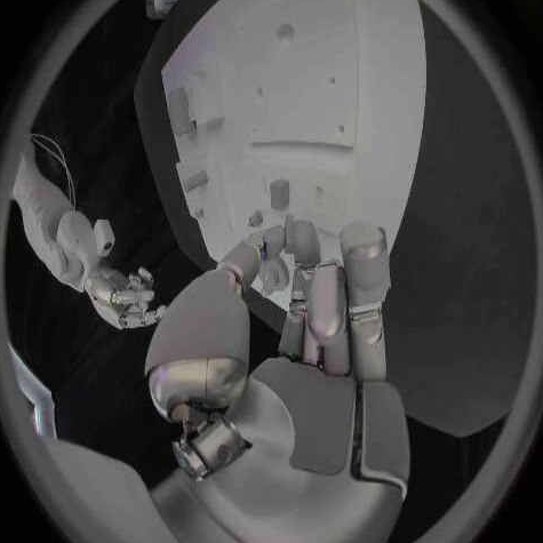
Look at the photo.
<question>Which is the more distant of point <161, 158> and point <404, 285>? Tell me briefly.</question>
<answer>Farther: point <161, 158></answer>
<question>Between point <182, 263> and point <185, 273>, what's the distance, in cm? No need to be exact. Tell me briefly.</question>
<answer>12 centimeters or so.</answer>
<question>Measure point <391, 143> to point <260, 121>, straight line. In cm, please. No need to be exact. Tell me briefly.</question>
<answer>My estimate is 12 centimeters.</answer>
